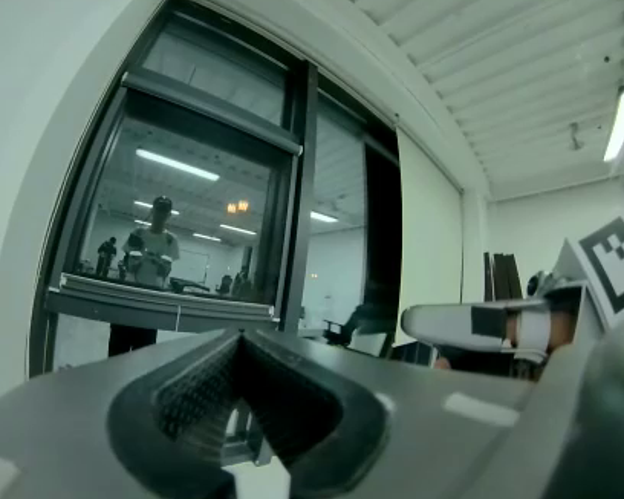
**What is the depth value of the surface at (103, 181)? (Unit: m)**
0.518

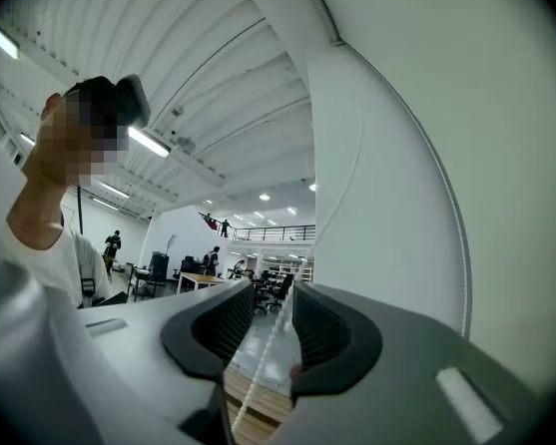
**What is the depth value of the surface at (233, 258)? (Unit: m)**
4.772

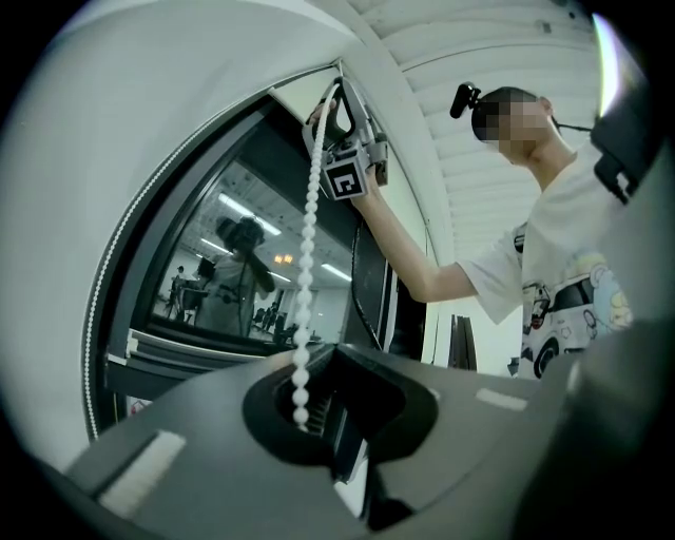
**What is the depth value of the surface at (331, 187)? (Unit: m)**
0.219

